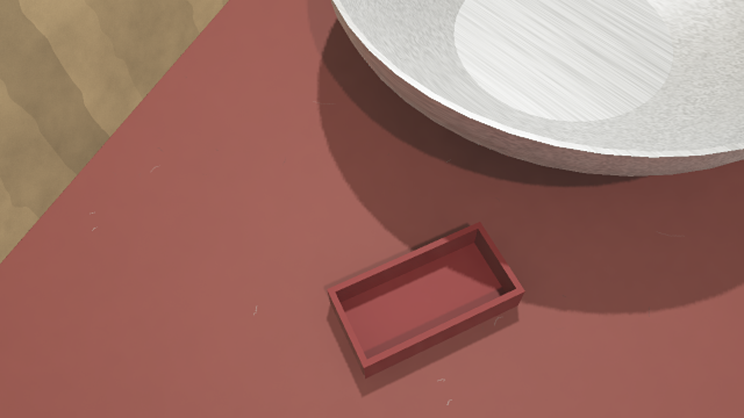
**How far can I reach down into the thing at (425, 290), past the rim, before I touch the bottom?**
Approx. 0.5 in

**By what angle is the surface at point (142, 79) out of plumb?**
Approx. 0°

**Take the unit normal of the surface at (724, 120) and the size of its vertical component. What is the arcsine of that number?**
Approx. 53°

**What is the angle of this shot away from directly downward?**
Approx. 30°

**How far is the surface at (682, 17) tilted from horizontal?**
Approx. 28°

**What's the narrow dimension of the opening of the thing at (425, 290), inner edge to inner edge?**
Approx. 1.2 in

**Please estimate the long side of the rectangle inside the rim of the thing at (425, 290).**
Approx. 2.7 in

